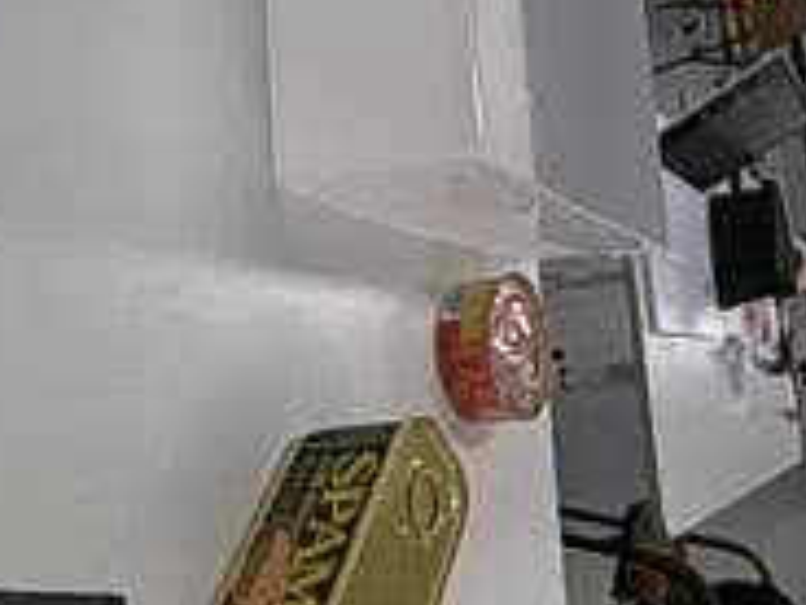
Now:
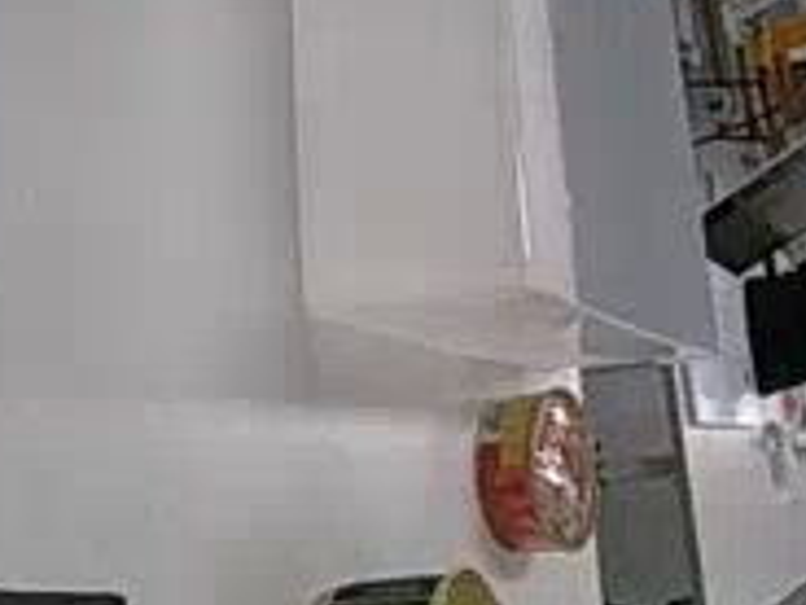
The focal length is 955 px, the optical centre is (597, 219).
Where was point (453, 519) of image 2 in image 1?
[415, 388]
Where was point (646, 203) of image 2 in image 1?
[605, 106]
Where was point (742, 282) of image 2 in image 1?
[706, 199]
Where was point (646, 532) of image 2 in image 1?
[611, 444]
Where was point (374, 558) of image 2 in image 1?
[341, 411]
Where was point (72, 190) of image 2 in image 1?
[59, 57]
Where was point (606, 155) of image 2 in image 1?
[568, 59]
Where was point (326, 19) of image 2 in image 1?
out of view
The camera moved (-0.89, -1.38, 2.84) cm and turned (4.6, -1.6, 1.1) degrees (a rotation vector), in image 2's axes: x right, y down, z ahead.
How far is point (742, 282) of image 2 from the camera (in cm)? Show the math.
In image 1: (706, 199)
Lens distortion: small
With the camera's turn undone = (706, 199) rotated by (-4.6, 1.6, -1.1) degrees = (734, 273)
Shift in y = 273 − 282 = -9 px, too small to triangulate
Depth ≈ 154.5 cm
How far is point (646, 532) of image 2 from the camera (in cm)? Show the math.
In image 1: (611, 444)
Lens distortion: small
With the camera's turn undone = (611, 444) rotated by (-4.6, 1.6, -1.1) degrees = (643, 526)
Shift in y = 526 − 532 = -6 px, too small to triangulate
Depth ≈ 309.4 cm
